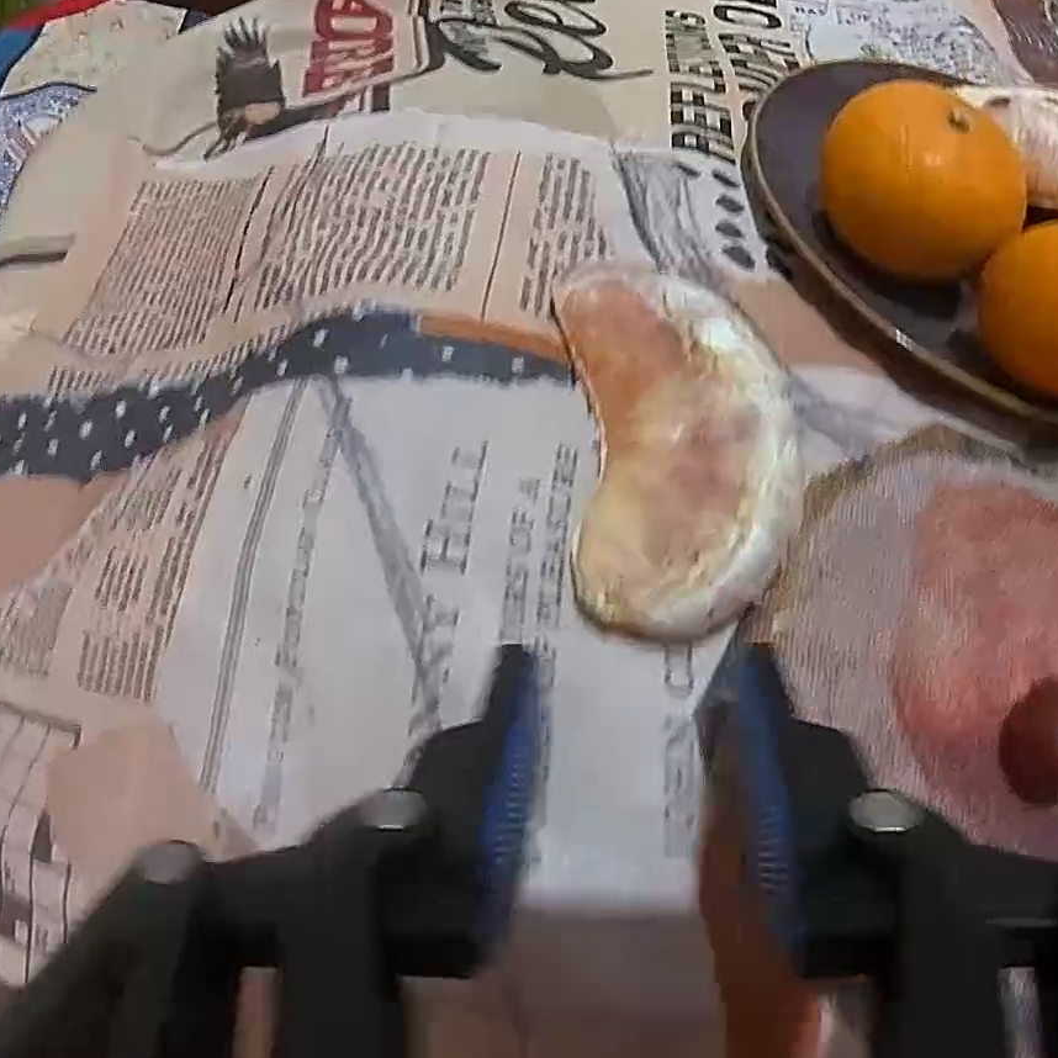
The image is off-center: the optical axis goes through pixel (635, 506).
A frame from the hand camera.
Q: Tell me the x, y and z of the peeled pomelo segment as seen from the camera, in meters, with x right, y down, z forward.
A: (0.009, -0.003, 0.161)
